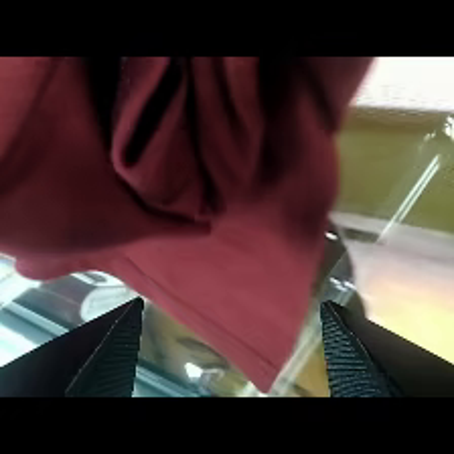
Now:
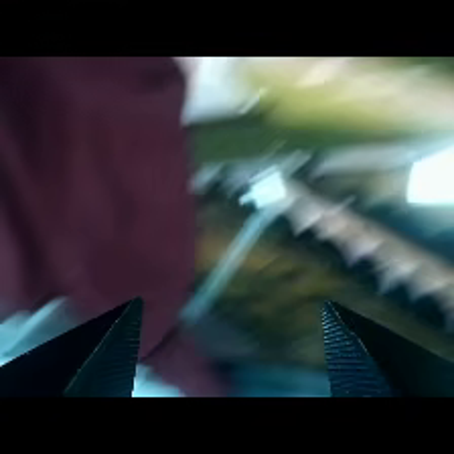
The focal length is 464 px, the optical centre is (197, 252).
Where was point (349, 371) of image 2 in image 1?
on the gripper
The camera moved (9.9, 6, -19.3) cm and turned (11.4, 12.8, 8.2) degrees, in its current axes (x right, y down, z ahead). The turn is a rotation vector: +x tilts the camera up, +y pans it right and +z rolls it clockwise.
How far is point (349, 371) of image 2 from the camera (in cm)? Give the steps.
Same point in image 1: it moves with the camera, so can't triangulate
Depth: about 11.4 cm
